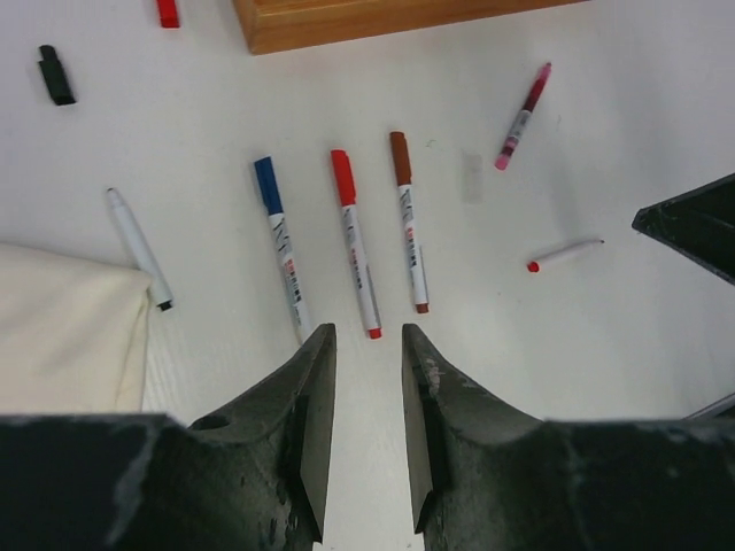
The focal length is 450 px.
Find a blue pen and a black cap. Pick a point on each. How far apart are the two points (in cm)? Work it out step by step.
Blue pen: pixel (281, 246), depth ≈ 30.8 cm
Black cap: pixel (52, 75), depth ≈ 26.7 cm
Offset across the image ≈ 16.5 cm
Depth offset = 30.8 - 26.7 = 4.1 cm
Distance = √(offset across the image² + depth offset²) = √(16.5² + 4.1²) = 17.0 cm
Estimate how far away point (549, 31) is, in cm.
41.3
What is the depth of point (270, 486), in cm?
5.4
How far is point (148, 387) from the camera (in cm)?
28.3
